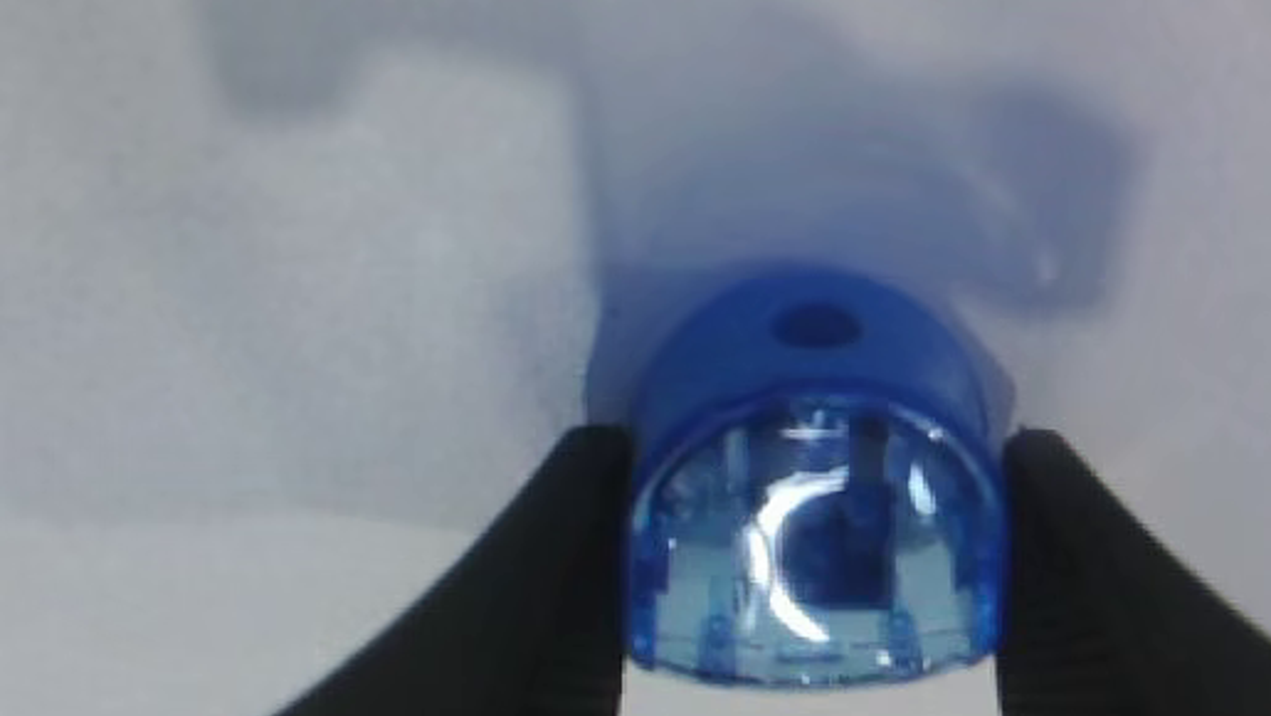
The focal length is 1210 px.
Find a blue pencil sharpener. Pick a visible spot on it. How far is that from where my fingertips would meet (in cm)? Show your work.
Where the fingertips would meet: at (815, 521), depth ≈ 12.0 cm
Blue pencil sharpener: at (820, 534), depth ≈ 10.3 cm
Forward = object depth - fingertip depth = 10.3 - 12.0 = -1.7 cm
Right of the fingertips ≈ 0.0 cm
Down from the fingertips ≈ -0.4 cm
Distance = sqrt(forward^2 + right^2 + down^2) = sqrt((-1.7)^2 + 0.0^2 + (-0.4)^2) = 1.7 cm
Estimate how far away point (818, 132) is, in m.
0.107
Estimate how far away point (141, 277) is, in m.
0.111
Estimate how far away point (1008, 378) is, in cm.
12.0
